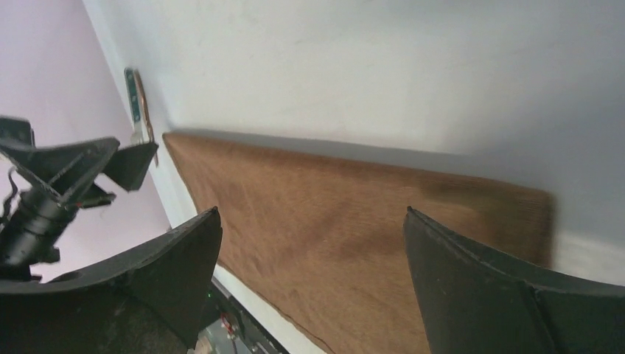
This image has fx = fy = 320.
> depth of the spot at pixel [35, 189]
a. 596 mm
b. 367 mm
b
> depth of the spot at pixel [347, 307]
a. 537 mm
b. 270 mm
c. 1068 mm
b
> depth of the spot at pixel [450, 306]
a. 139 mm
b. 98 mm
b
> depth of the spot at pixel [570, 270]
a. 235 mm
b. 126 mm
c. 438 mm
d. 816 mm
b
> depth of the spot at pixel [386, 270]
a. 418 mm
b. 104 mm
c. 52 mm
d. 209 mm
d
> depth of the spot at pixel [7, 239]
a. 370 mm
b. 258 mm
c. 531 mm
a
